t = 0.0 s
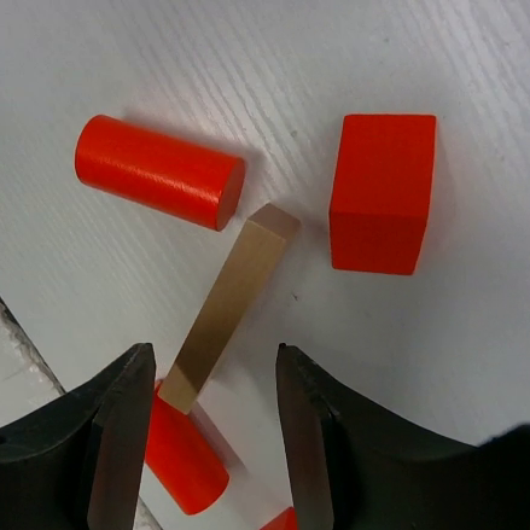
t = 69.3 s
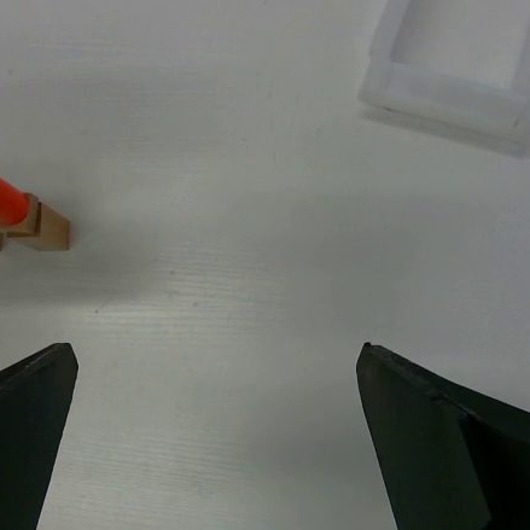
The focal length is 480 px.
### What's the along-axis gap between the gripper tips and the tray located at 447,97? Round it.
22 cm.

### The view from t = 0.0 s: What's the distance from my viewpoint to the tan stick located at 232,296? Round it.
15 cm.

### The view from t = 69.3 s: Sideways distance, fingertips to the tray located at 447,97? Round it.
Right by 16 cm.

